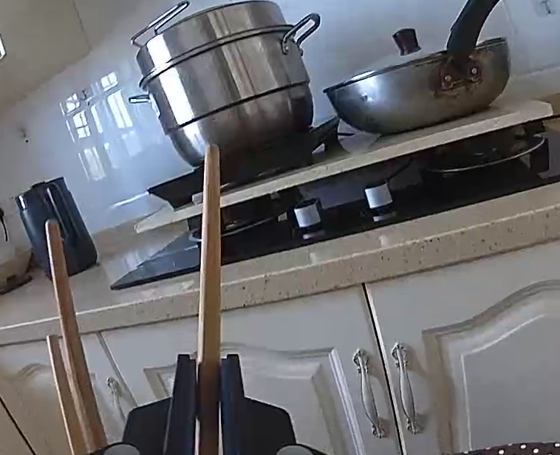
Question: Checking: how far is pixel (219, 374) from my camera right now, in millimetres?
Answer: 122

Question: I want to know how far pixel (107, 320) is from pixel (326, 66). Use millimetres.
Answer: 731

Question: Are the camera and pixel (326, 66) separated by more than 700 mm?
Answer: Yep

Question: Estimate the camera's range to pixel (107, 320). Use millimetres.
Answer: 630

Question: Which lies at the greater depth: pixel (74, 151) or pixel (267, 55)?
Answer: pixel (74, 151)

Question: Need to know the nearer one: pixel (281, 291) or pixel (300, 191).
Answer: pixel (281, 291)

